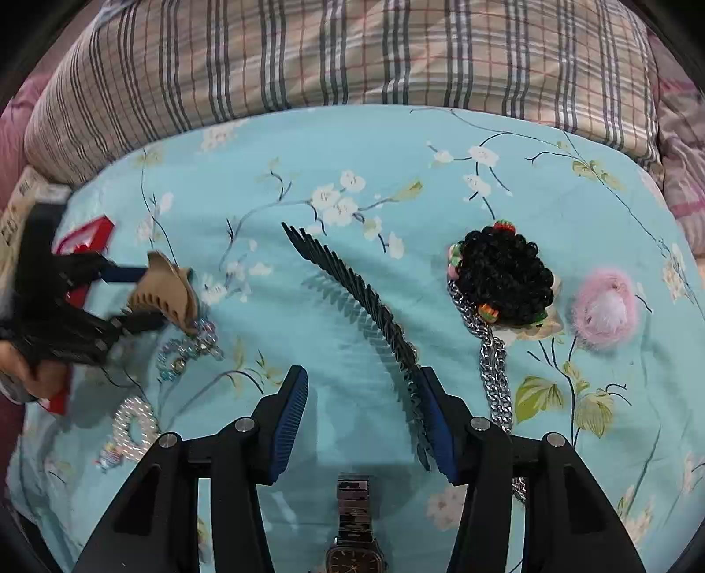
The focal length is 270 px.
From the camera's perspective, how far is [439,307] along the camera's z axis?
0.15m

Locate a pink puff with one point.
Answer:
(606,308)

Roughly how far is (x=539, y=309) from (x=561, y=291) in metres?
0.03

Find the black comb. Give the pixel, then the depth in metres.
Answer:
[357,295], 0.152 metres

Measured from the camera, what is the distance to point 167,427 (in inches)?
5.53

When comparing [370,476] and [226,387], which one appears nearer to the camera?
[370,476]

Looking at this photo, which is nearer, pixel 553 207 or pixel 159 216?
pixel 553 207

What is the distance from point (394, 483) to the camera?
4.27 inches

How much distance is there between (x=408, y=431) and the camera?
11.9cm

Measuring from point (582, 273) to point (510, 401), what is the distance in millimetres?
102

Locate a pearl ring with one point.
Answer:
(131, 423)

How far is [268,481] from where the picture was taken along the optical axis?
6.0cm

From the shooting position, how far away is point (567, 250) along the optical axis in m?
0.14

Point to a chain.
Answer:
(493, 366)

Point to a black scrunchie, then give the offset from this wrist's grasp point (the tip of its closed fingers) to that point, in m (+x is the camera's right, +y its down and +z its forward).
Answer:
(502, 277), offset (0.077, -0.050, 0.002)

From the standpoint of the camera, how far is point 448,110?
9.15 inches

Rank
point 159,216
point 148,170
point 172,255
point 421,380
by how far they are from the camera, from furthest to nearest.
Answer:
point 148,170 > point 159,216 > point 172,255 > point 421,380

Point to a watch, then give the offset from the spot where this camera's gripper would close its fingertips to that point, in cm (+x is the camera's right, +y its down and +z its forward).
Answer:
[355,533], offset (-0.2, 7.7, -3.3)

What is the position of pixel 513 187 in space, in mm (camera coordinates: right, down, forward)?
(121, -88, 171)

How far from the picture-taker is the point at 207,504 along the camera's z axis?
4.35 inches

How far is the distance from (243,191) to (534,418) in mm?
277

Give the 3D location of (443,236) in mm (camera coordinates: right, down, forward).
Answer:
(54, -42, 164)

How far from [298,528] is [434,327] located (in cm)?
13.3
